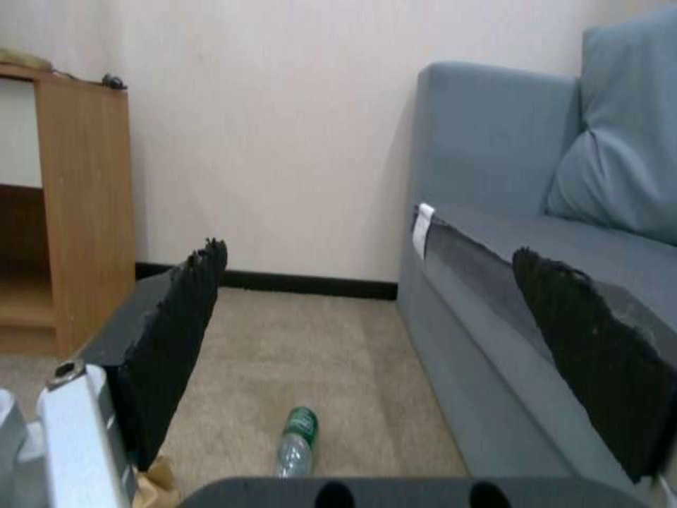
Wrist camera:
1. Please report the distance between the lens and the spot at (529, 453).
approx. 0.426 m
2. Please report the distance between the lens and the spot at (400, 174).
approx. 1.127 m
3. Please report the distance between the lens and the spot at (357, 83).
approx. 1.059 m
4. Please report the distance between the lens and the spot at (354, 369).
approx. 0.836 m
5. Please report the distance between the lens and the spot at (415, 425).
approx. 0.692 m
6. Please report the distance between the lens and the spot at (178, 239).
approx. 1.104 m
